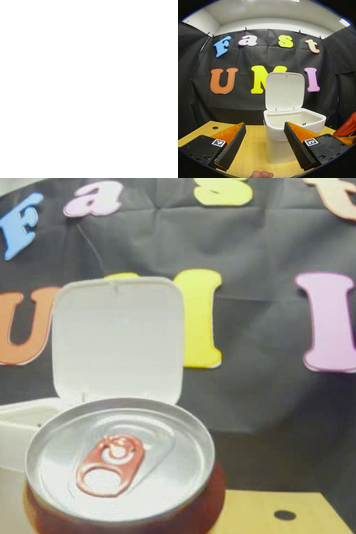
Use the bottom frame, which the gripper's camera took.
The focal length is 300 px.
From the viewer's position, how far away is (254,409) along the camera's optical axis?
687 millimetres

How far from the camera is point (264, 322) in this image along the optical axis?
721 mm

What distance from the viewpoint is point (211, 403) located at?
28.09 inches

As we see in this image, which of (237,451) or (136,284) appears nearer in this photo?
(136,284)

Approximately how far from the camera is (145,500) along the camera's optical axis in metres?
0.067

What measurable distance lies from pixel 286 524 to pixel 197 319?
59.6cm

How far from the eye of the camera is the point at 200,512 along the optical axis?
0.245ft

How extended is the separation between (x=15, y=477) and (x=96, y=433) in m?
0.177

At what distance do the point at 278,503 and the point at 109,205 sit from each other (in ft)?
3.822

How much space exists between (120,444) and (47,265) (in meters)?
0.992

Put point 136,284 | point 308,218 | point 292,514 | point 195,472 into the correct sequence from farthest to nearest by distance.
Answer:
1. point 308,218
2. point 292,514
3. point 136,284
4. point 195,472

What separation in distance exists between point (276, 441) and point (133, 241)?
0.768 m

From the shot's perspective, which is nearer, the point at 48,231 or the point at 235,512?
the point at 235,512

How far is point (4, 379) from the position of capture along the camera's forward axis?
0.832m

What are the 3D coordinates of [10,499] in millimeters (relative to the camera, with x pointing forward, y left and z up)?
(195, 149, -141)

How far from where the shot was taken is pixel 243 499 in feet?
1.965

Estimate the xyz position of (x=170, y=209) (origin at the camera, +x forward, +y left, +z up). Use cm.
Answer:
(84.7, 0.5, 55.8)

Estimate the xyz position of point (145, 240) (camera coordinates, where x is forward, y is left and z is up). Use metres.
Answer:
(0.838, 0.086, 0.415)

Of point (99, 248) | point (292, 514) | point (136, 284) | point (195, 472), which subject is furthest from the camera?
point (99, 248)

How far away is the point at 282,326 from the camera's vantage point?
705 millimetres

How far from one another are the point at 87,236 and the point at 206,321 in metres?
0.540

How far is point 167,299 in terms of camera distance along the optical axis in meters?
0.385

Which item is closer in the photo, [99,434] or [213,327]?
[99,434]
